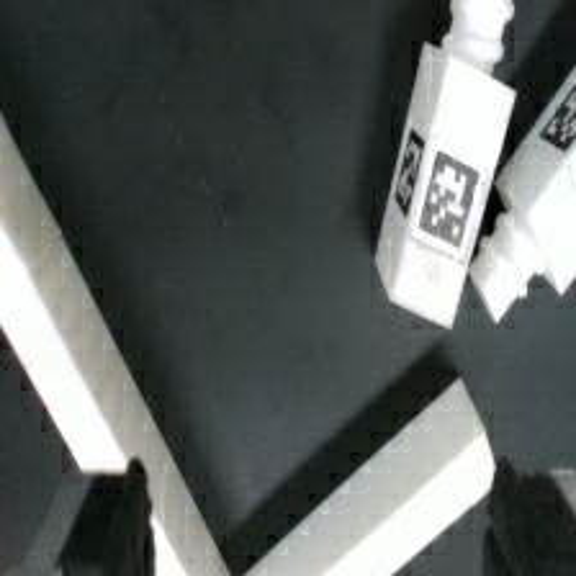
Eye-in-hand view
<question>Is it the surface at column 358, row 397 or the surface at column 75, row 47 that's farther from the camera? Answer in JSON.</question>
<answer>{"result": "surface at column 358, row 397"}</answer>
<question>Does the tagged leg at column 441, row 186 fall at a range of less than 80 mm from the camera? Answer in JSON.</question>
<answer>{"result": false}</answer>
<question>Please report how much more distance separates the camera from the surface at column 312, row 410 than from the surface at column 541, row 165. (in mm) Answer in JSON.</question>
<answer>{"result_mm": 44}</answer>
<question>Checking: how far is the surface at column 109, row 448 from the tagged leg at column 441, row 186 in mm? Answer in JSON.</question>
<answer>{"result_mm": 164}</answer>
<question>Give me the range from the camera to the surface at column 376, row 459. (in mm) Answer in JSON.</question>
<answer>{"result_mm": 224}</answer>
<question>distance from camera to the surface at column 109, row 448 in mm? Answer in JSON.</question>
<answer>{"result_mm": 191}</answer>
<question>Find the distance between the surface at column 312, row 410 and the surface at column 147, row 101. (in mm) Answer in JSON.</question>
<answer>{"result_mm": 123}</answer>
